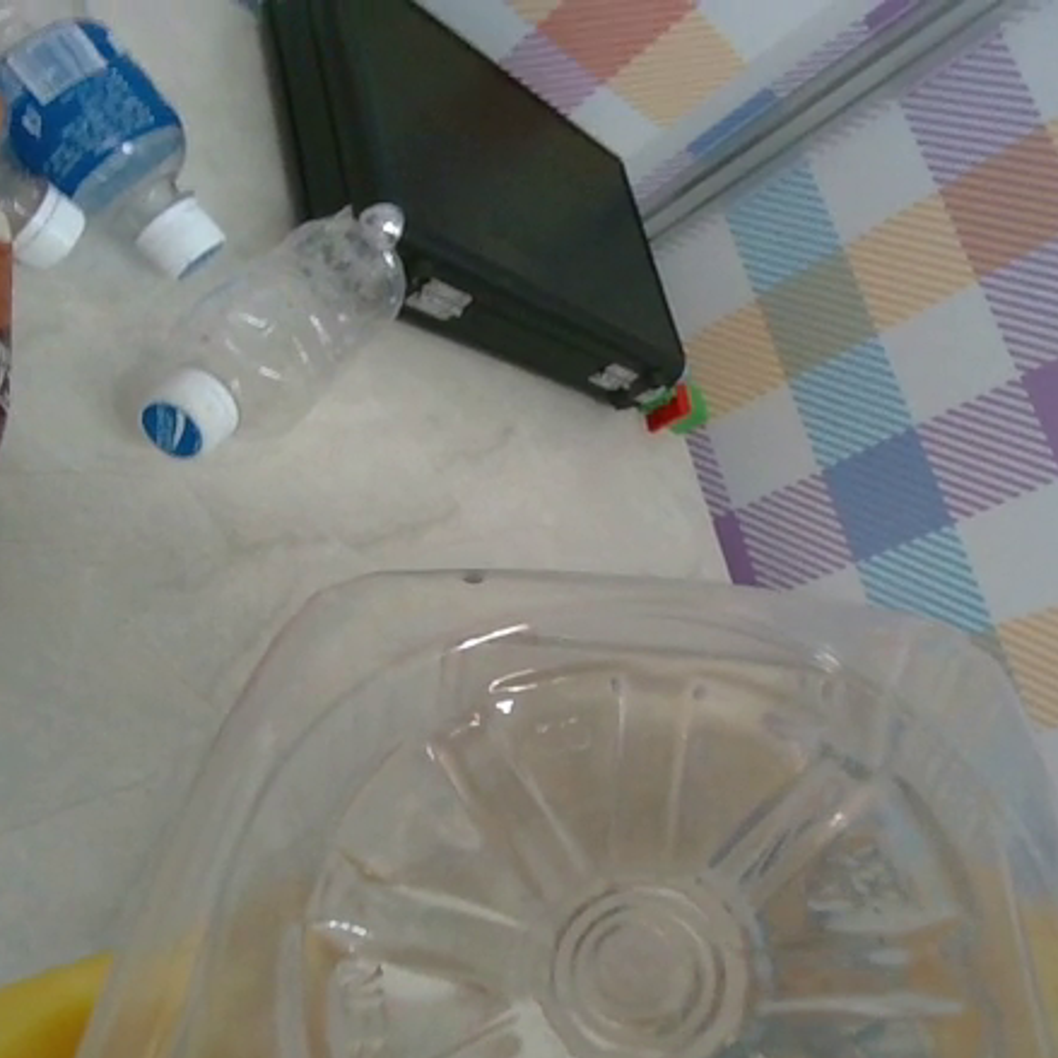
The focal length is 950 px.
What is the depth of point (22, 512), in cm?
33.3
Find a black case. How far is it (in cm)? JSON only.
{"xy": [526, 251], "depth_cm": 55.9}
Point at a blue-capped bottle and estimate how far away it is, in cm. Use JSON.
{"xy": [97, 131], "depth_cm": 35.2}
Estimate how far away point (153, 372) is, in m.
0.399
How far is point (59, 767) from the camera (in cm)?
31.1
